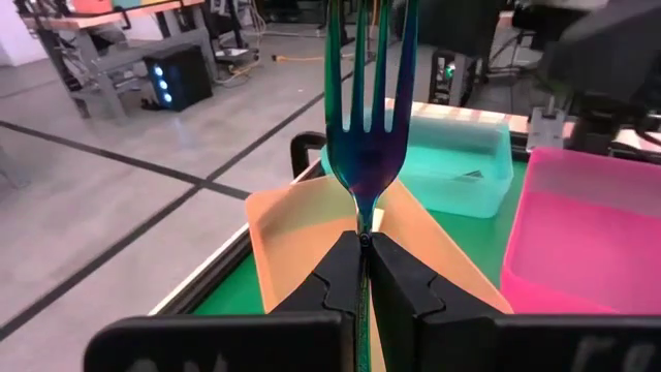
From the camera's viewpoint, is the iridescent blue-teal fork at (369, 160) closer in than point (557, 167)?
yes
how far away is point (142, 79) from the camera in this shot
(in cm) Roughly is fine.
Looks like 309cm.
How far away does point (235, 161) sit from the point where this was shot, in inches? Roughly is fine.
Point (235, 161) sits about 90in away.
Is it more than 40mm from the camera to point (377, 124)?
yes
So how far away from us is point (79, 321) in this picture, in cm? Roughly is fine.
Estimated at 134cm.
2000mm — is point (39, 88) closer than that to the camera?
no
